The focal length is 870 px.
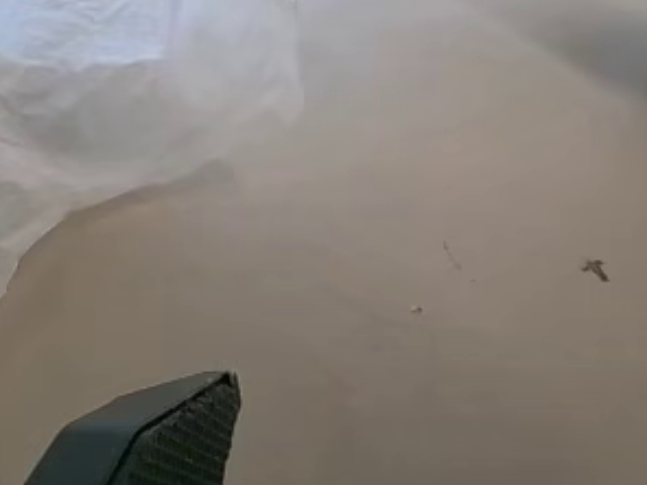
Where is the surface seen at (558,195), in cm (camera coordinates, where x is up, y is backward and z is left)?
(1.2, -22.4, -6.1)

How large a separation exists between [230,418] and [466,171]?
0.141 meters

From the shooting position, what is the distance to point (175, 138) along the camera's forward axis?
21.4cm

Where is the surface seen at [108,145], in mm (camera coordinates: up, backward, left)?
(21, -204, 47)

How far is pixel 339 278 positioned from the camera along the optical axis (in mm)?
188

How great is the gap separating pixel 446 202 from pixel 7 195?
9.8 cm

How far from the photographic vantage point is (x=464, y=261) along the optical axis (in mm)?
197

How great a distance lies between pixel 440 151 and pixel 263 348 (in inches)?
3.53

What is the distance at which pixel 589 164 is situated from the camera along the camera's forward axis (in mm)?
240

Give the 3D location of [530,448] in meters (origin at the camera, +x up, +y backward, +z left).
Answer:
(-0.037, -0.152, -0.037)

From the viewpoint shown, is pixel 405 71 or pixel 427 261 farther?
pixel 405 71

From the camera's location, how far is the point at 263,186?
8.34 inches

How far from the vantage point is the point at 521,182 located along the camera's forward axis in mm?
227

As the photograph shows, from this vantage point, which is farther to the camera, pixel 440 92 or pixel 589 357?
pixel 440 92

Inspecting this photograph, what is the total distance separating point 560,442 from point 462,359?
0.027 m

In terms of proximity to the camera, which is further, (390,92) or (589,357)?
(390,92)

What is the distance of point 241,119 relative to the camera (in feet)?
0.743

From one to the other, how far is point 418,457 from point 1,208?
0.311ft

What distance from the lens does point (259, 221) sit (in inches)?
7.91

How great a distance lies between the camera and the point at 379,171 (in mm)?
223

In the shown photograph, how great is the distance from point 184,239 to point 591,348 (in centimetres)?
9.0
